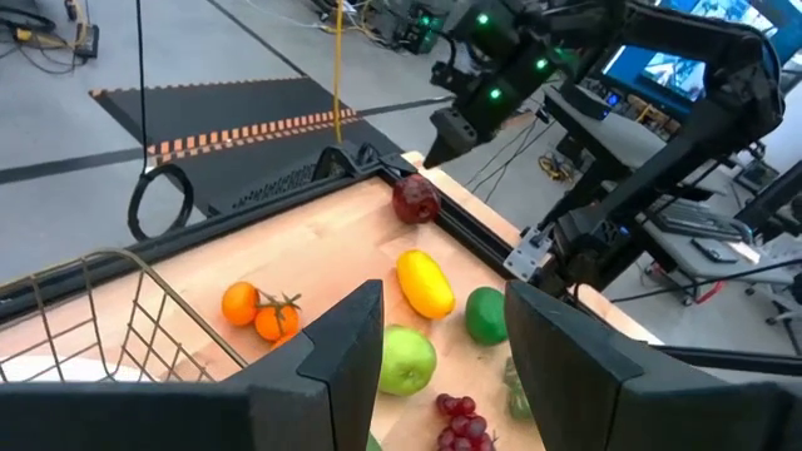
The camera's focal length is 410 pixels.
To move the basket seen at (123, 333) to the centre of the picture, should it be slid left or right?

Right.

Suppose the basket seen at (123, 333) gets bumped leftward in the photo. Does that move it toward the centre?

No.

